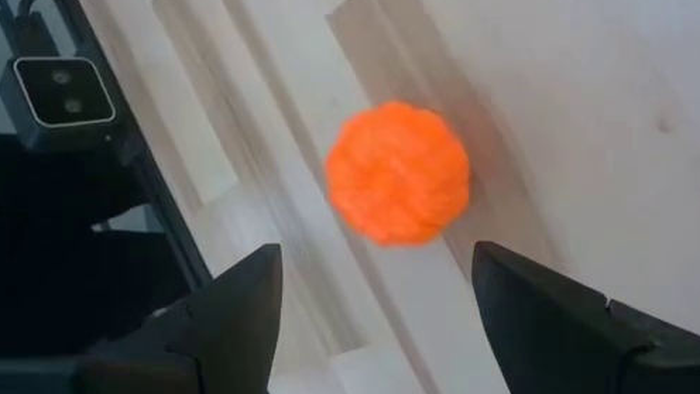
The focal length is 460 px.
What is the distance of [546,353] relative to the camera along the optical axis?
0.077m

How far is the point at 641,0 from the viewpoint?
140mm

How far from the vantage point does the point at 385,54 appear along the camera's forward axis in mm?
184

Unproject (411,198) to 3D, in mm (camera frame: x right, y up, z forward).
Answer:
(20, 0, 154)

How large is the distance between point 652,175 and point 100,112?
0.263m

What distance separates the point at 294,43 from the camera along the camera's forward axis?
0.670ft

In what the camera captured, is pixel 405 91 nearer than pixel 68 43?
Yes

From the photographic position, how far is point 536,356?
0.080 m

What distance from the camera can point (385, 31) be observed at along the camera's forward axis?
182 millimetres

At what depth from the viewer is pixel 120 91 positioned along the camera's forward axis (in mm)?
269

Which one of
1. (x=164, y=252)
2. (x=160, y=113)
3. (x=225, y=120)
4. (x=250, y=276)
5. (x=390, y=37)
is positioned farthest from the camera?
(x=164, y=252)

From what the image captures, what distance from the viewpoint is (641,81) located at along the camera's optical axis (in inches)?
5.70

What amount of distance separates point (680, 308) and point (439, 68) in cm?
11.6

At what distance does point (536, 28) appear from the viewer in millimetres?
156

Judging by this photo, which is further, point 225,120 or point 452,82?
point 225,120

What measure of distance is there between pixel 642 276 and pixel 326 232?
12.6 cm

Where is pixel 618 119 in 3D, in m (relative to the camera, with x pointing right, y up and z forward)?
(0.087, 0.025, 0.150)

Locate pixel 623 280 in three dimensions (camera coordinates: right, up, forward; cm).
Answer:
(9.4, -2.9, 16.1)

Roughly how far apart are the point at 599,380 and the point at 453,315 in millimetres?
134

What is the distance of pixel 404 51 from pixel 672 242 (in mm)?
114

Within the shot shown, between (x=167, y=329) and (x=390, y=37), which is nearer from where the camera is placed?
(x=167, y=329)

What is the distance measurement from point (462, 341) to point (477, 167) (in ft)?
0.246

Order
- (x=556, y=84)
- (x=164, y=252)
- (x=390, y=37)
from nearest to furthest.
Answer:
(x=556, y=84) < (x=390, y=37) < (x=164, y=252)
